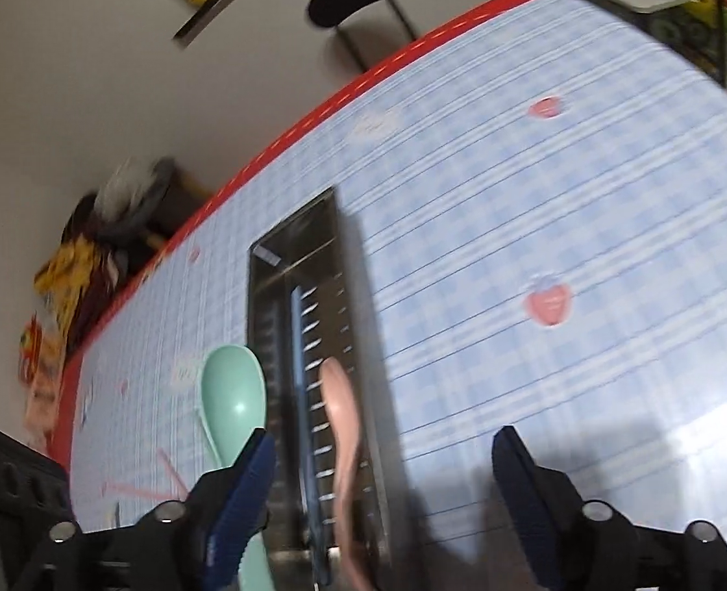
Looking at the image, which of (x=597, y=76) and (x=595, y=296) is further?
(x=597, y=76)

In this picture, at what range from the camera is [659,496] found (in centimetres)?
12.5

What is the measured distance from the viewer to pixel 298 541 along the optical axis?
21.9cm

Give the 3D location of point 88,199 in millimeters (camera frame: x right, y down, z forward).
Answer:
(-942, -347, 1107)

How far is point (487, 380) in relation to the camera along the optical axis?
0.205m

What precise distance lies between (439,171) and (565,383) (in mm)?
186

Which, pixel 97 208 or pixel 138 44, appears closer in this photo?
pixel 138 44

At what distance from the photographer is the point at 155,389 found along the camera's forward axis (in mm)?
435

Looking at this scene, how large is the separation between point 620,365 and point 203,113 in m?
1.294

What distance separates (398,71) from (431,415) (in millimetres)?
369

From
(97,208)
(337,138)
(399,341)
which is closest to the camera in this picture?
(399,341)

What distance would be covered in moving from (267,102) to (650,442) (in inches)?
50.15

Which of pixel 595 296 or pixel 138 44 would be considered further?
pixel 138 44

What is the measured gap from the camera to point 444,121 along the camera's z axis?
31.5 centimetres

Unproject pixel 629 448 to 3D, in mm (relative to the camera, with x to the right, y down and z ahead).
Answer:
(123, 68, 145)

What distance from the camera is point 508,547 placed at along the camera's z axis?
15.7cm

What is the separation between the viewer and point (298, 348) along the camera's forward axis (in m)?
0.298

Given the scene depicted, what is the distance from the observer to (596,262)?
191 millimetres

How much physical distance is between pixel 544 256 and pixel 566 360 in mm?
64

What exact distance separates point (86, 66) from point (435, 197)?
1.246 m

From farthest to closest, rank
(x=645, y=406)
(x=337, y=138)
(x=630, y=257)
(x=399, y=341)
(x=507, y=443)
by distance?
(x=337, y=138) → (x=399, y=341) → (x=630, y=257) → (x=645, y=406) → (x=507, y=443)

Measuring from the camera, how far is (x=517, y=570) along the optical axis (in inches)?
5.87

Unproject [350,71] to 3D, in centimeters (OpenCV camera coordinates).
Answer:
(-4.7, -69.4, 109.5)
